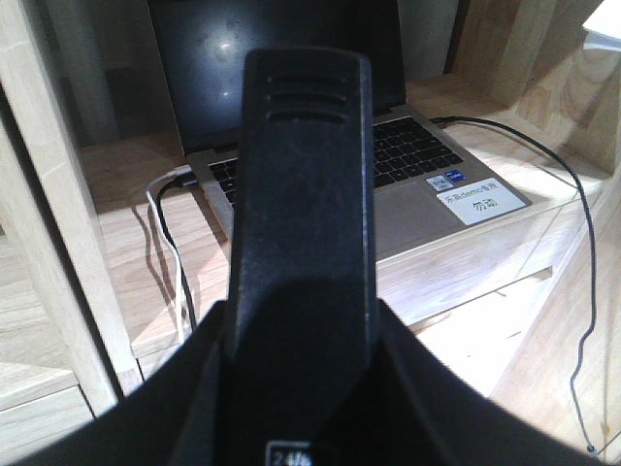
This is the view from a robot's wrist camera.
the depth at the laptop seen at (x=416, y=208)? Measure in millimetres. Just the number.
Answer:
498
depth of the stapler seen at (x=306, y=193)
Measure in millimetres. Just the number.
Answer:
105
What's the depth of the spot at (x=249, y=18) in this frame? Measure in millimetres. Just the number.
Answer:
530
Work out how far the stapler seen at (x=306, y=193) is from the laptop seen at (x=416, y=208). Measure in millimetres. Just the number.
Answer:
411
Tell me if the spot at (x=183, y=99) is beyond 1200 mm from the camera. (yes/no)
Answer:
No
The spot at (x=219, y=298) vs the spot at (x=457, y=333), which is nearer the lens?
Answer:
spot at (x=219, y=298)
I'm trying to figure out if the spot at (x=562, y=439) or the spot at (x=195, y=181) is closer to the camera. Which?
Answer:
spot at (x=195, y=181)
